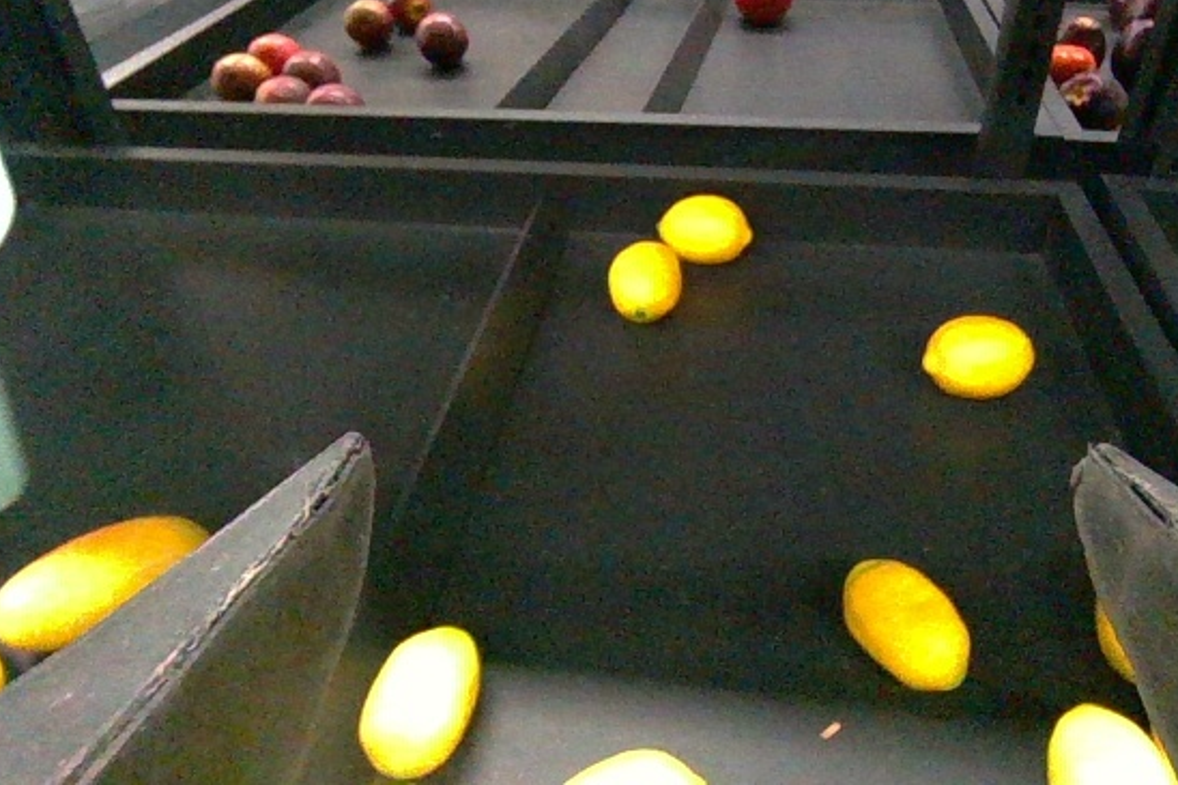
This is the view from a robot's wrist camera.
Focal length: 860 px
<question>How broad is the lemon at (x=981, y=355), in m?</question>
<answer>0.080 m</answer>
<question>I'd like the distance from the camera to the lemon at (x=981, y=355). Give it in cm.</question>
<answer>68.6 cm</answer>
